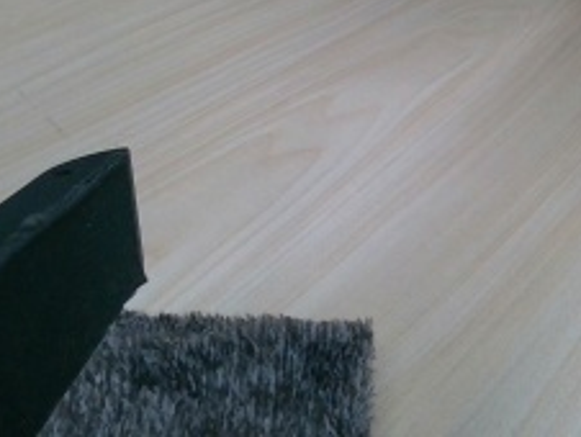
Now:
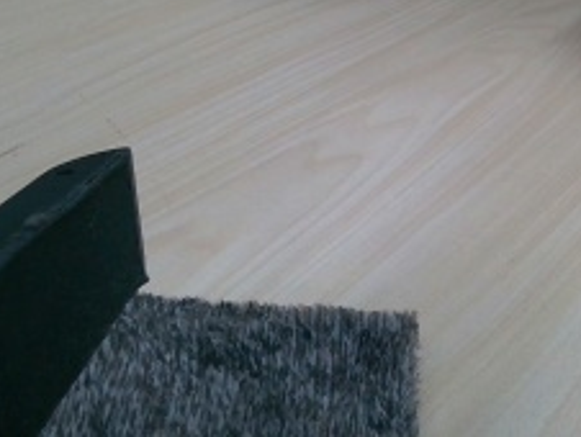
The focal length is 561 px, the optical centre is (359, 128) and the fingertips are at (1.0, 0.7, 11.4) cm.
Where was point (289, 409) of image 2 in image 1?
[226, 434]
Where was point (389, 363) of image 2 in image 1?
[340, 378]
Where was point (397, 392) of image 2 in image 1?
[348, 409]
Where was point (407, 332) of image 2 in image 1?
[359, 343]
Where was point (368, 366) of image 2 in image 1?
[317, 381]
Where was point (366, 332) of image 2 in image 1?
[313, 345]
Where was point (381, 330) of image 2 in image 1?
[330, 341]
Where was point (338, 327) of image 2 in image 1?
[282, 340]
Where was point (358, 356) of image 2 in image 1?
[305, 371]
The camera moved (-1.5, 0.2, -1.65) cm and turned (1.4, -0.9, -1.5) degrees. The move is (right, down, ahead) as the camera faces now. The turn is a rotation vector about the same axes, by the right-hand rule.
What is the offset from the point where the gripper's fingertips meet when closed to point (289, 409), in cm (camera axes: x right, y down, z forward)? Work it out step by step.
Match in image 1: (226, 434)
Lens distortion: small
Corrected for the turn = (226, 434) rotated by (-1.4, 0.9, 1.5) degrees = (225, 447)
Shift in x = 225 - 289 = -64 px
Pixels from centre = 225 - 359 = -134 px
Depth = (focal length · move right - pixels from centre · move ahead) / shift = (561 · (-1.5) - (-134) · (-1.65)) / (-64) = (-841.5 - 221.1) / (-64) = -1062.6 / (-64) = 16.6 cm
Right of the camera = (x - centre x) · depth / focal length = (289 - 359) · 16.6 / 561 = -2.1 cm
Down from the camera = (y - centre y) · depth / focal length = (409 - 128) · 16.6 / 561 = 8.3 cm
Offset = (right, down, depth) - fingertips = (-2.1, 8.3, 16.6) - (1.0, 0.7, 11.4) = (-3.1, 7.6, 5.2) cm
If I closed now, would that point be between the fingertips? no
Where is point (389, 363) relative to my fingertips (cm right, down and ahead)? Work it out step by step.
Match in image 1: (340, 378)
Lens distortion: small
Corrected for the turn = (340, 378) rotated by (-1.4, 0.9, 1.5) degrees = (342, 394)
Shift in x = 342 - 389 = -47 px
Pixels from centre = 342 - 359 = -17 px
Depth = (focal length · move right - pixels from centre · move ahead) / shift = (561 · (-1.5) - (-17) · (-1.65)) / (-47) = (-841.5 - 28.05) / (-47) = -869.55 / (-47) = 18.5 cm
Right of the camera = (x - centre x) · depth / focal length = (389 - 359) · 18.5 / 561 = 1.0 cm
Down from the camera = (y - centre y) · depth / focal length = (363 - 128) · 18.5 / 561 = 7.7 cm
Offset = (right, down, depth) - fingertips = (1.0, 7.7, 18.5) - (1.0, 0.7, 11.4) = (0.0, 7.0, 7.1) cm
If I closed now, would that point be between the fingertips? no
